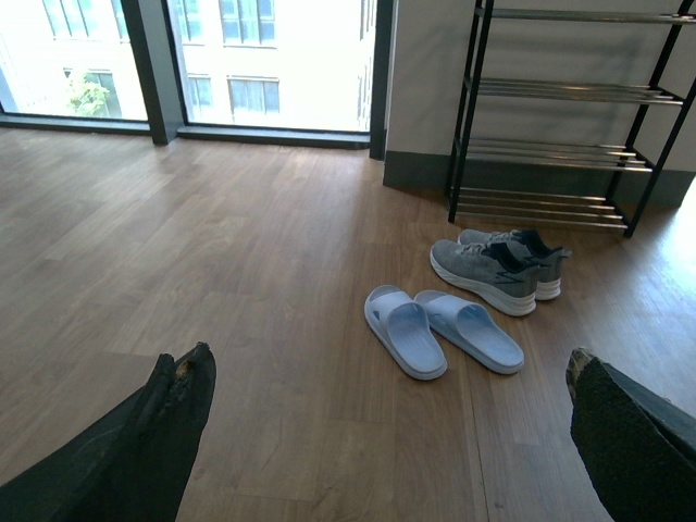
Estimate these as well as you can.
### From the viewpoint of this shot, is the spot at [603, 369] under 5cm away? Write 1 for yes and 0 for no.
0

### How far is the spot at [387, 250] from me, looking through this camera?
The spot at [387, 250] sits about 105cm away.

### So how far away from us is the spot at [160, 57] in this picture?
Close to 157cm.

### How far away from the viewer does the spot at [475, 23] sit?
106cm from the camera.

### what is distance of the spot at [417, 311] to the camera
79cm or so.

